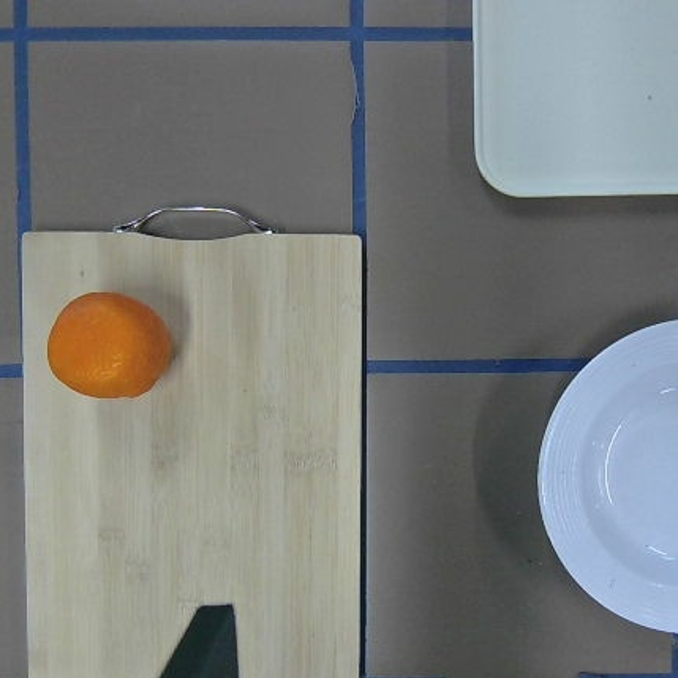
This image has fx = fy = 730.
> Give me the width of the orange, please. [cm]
about 7.6 centimeters
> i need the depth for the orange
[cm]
about 45.9 centimeters
